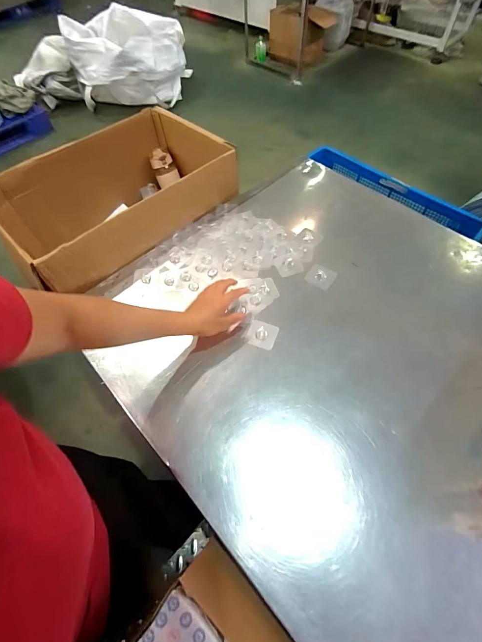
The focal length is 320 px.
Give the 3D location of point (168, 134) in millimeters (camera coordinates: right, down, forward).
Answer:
(-222, -572, 968)

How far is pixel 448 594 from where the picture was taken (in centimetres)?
42.9

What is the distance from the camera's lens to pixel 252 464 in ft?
1.70

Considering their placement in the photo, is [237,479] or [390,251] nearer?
[237,479]

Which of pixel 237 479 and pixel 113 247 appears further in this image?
pixel 113 247

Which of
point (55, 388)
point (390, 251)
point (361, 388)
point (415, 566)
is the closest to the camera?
point (415, 566)

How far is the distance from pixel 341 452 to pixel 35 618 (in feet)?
1.41

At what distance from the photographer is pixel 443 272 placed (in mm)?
768

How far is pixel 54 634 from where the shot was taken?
0.22 meters

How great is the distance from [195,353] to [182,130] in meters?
0.71

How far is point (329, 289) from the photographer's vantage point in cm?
69.2

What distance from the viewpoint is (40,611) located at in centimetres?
21.6

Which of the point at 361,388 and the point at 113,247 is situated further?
the point at 113,247

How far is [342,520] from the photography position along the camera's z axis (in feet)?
1.58

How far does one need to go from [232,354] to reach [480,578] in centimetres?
46.5

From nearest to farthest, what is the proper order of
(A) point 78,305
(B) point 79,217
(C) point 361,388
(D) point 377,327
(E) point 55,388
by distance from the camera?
(A) point 78,305 < (C) point 361,388 < (D) point 377,327 < (B) point 79,217 < (E) point 55,388

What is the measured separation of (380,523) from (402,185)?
1327 millimetres

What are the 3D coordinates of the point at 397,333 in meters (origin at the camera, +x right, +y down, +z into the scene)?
(0.305, 0.022, 0.632)

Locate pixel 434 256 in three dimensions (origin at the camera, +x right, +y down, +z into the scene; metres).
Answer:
(0.470, -0.157, 0.781)

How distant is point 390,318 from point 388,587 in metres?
0.43

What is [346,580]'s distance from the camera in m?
0.44

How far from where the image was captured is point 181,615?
41.2 cm

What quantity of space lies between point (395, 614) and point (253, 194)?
870mm
